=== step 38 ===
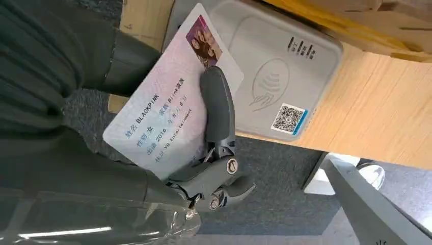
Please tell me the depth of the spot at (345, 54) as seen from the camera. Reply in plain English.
I'd say 19.5 cm.

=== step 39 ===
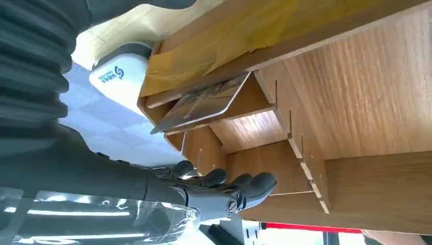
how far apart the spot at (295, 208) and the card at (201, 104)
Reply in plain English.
roughly 15.9 cm

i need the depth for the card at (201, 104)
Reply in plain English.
I'd estimate 11.8 cm.

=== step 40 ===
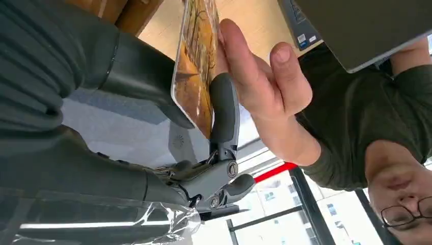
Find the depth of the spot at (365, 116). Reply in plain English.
Depth: 58.5 cm.

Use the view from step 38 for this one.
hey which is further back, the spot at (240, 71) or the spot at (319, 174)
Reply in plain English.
The spot at (319, 174) is the farther one.

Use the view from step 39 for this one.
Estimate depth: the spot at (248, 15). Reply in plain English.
14.3 cm, roughly.

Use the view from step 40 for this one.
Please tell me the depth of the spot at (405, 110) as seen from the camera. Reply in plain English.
I'd say 57.4 cm.

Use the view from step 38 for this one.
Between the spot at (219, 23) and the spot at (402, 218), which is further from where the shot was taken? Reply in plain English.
The spot at (402, 218) is further.

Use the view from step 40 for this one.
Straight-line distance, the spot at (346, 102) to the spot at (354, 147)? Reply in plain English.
Looks like 12.8 cm.

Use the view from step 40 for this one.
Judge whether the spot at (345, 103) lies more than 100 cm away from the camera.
no

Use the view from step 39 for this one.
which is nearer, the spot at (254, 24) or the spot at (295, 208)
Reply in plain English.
That would be the spot at (254, 24).

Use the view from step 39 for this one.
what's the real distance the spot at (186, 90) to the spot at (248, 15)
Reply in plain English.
They're about 6.4 cm apart.

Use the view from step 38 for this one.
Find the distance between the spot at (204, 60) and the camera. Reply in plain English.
That's 12.8 cm.

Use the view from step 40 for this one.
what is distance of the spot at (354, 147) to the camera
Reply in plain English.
I'd say 58.8 cm.

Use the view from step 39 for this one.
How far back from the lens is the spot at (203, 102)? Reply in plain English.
The camera is 12.0 cm from the spot at (203, 102).

